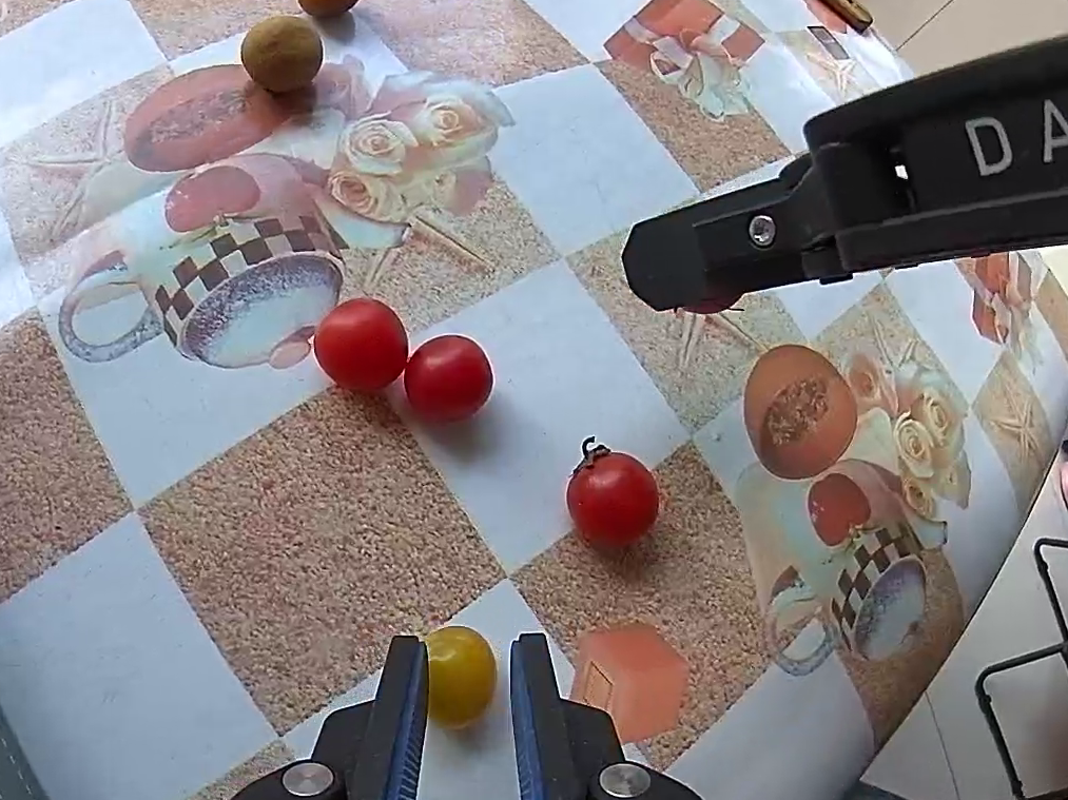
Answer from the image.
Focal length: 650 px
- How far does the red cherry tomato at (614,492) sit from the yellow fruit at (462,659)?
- 5.0 cm
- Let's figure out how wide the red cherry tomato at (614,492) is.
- 2.2 cm
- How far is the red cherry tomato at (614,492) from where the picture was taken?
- 14.6 cm
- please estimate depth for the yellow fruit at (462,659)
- 13.4 cm
